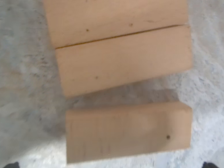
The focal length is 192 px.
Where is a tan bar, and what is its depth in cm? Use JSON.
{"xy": [128, 132], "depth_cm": 10.9}
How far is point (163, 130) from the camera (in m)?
0.11
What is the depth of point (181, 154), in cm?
13.6
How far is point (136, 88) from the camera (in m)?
0.12
